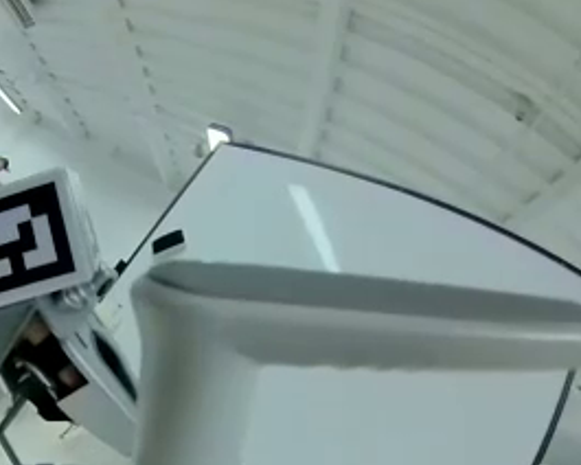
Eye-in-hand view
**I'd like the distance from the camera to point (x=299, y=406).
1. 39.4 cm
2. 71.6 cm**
2

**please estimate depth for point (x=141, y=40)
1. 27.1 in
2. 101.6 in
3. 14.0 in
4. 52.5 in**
2

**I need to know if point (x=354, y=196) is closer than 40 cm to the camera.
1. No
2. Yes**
1

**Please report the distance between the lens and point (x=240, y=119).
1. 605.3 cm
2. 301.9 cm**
2

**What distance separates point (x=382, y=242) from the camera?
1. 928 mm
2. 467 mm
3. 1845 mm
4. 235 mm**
1

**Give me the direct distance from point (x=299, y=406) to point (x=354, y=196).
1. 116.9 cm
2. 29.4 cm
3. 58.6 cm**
3

